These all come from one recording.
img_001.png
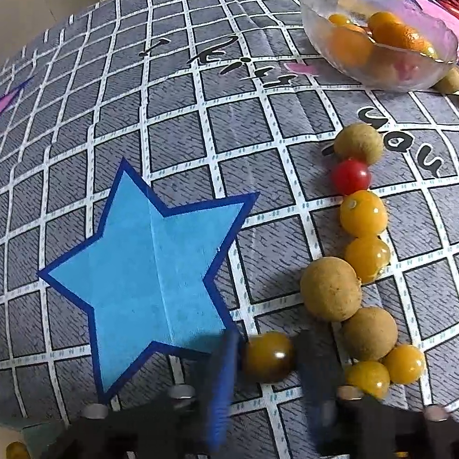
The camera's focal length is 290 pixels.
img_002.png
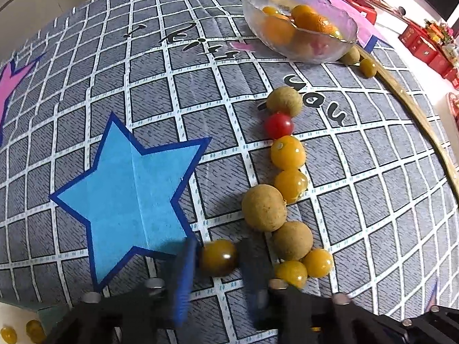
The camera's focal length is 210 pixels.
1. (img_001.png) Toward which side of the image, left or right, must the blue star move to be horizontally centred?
Right
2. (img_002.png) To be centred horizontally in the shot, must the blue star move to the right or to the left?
Right
